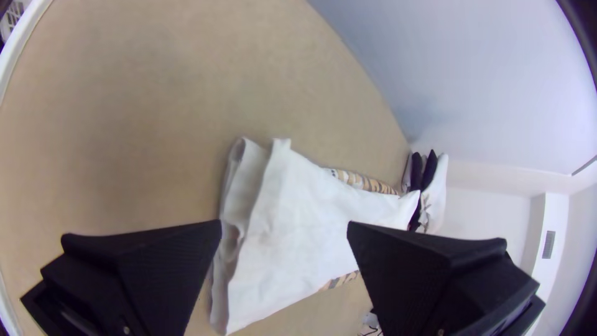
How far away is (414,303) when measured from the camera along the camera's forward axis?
0.166 ft

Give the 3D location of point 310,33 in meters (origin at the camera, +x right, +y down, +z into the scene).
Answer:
(0.038, -0.191, 0.250)

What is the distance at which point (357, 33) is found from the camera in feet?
1.344

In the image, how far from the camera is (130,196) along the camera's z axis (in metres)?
0.126

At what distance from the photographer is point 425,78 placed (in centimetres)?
47.7

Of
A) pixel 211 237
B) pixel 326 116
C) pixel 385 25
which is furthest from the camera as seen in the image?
pixel 385 25

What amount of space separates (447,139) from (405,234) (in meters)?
1.040

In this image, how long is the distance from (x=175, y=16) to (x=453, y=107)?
2.642 feet

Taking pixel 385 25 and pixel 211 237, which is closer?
pixel 211 237

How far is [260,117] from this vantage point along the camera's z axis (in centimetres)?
20.7

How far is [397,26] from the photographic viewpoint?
0.343m

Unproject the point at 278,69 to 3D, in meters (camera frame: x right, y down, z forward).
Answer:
(-0.006, -0.112, 0.216)

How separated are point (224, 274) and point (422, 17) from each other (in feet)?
1.815

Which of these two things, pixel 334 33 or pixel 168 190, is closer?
pixel 168 190

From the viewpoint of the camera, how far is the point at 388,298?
0.065 metres

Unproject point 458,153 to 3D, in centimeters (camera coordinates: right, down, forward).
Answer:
(96.0, -10.2, 88.3)

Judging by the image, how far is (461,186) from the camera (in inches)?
60.83

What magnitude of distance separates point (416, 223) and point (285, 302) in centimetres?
70.0

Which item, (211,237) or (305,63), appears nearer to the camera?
(211,237)

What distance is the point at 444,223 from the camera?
162.5cm

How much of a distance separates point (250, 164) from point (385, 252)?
0.457ft

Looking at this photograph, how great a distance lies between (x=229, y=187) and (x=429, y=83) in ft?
2.088

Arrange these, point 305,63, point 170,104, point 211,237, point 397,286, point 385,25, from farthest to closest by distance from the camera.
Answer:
point 385,25 → point 305,63 → point 170,104 → point 211,237 → point 397,286
